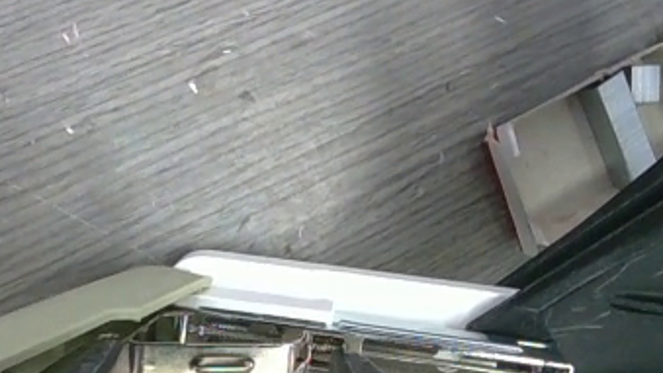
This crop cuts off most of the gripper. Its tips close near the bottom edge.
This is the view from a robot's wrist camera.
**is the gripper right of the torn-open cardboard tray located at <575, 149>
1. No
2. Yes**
1.

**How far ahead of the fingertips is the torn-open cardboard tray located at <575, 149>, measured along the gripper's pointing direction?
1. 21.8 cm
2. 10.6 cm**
2.

